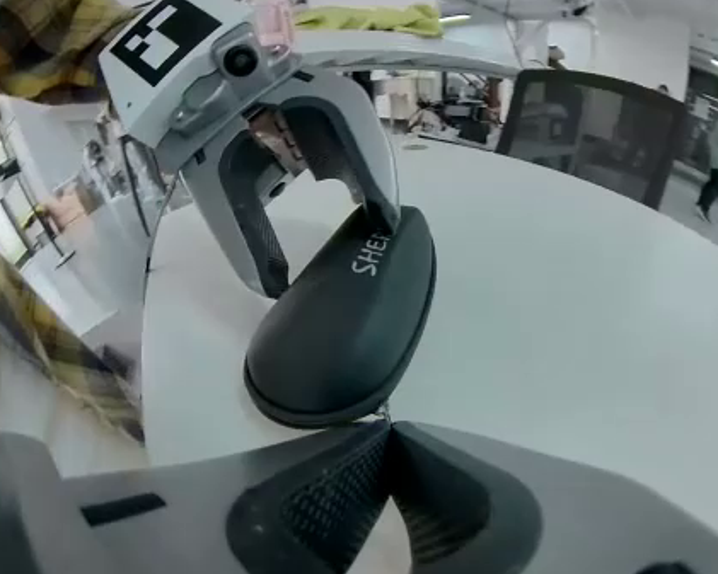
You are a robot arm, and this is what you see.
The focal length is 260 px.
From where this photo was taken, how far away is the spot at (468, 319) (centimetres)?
Depth: 15.2 cm.
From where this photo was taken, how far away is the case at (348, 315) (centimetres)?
Depth: 10.9 cm.
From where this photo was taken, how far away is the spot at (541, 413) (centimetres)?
Depth: 10.0 cm.
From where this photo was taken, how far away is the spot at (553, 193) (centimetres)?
Depth: 28.3 cm.
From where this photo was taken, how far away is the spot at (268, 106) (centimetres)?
Depth: 12.8 cm.
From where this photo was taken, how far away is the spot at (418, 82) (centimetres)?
Depth: 348.5 cm.
